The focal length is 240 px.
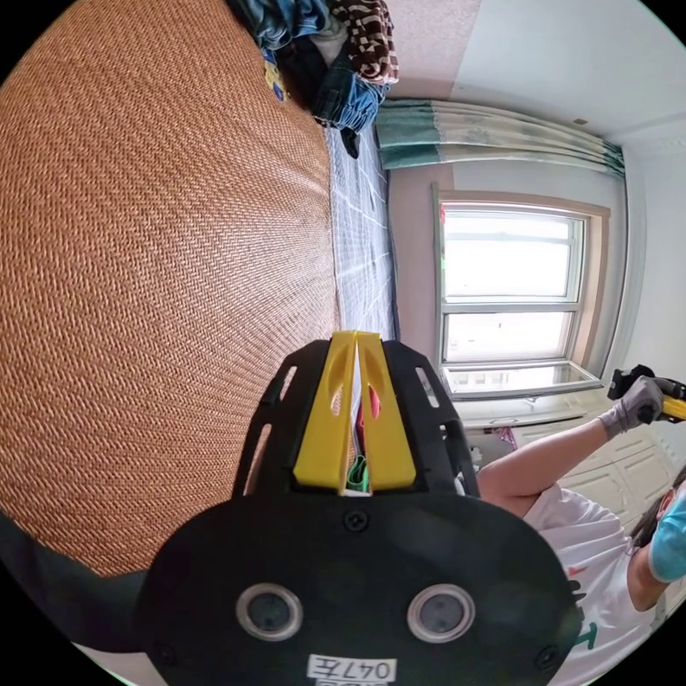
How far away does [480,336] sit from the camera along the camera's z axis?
4.188 meters

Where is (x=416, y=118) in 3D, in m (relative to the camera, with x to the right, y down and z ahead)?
(0.856, -2.740, 2.091)

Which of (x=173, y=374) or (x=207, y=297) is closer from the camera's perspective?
(x=173, y=374)

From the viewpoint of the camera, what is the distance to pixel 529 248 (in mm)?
3214

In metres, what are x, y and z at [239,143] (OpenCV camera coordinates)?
(-0.187, -0.342, 0.313)

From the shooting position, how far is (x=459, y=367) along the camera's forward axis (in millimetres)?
4409

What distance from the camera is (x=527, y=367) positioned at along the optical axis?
3.920m

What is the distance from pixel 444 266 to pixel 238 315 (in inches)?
149.03

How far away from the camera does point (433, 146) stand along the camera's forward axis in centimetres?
233.1

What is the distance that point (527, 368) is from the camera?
3.918 meters

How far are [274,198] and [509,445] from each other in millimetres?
3745

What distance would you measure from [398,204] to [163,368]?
383.1 cm

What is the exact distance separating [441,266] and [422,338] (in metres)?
1.360

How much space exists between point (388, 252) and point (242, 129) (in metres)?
3.244

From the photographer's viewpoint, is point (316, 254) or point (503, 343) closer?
point (316, 254)

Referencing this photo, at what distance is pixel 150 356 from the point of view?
8.76 inches

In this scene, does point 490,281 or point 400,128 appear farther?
point 490,281

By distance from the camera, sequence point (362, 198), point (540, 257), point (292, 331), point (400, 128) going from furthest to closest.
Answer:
1. point (540, 257)
2. point (400, 128)
3. point (362, 198)
4. point (292, 331)

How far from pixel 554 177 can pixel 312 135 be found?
428.7cm

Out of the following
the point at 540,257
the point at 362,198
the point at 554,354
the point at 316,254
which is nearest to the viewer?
the point at 316,254

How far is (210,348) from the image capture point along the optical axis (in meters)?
0.324

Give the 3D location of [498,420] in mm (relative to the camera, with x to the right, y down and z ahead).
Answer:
(2279, 1177, 3038)

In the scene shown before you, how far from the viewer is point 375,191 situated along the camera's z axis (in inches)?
83.37
